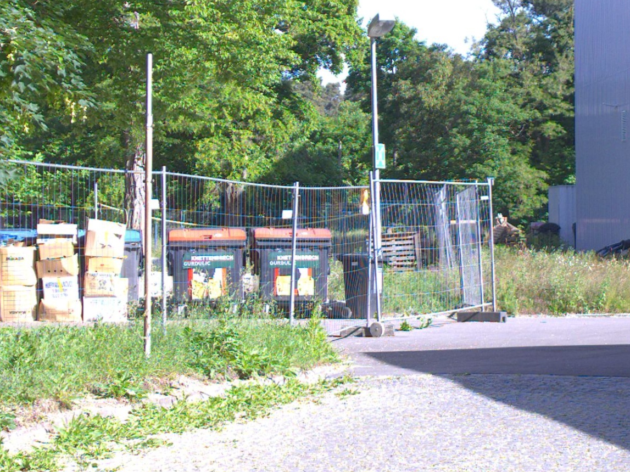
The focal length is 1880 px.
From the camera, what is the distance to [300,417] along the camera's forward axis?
47.4ft

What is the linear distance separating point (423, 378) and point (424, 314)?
777 cm

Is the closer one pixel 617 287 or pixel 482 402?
pixel 482 402

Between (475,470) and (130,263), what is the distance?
18.4 metres

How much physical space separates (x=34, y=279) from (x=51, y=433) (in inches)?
613

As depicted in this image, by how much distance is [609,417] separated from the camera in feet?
46.8

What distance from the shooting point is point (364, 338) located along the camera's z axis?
78.6 feet

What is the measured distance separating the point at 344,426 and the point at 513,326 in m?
12.2

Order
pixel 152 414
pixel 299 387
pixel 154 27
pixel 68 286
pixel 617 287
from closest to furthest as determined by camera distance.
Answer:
pixel 152 414 < pixel 299 387 < pixel 68 286 < pixel 617 287 < pixel 154 27

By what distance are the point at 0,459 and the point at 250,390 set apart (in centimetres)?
524

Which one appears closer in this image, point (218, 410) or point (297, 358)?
point (218, 410)

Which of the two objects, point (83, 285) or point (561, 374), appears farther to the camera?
point (83, 285)

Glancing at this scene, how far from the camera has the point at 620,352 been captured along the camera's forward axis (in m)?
21.0

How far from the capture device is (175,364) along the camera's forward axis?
16661 mm

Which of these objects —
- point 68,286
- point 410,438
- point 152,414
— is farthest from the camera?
point 68,286

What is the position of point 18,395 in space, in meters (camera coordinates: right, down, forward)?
(-2.16, 1.15, 13.66)

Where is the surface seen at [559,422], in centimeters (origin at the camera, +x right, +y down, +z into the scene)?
(180, 136, 1386)

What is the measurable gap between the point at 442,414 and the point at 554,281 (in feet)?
55.5

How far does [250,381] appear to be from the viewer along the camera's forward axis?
1748 cm

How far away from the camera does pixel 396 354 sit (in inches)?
853

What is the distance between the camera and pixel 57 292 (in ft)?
95.8

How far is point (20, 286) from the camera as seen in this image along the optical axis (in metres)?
29.0

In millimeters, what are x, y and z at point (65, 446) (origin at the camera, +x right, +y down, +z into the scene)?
(-1711, 1437, 12883)
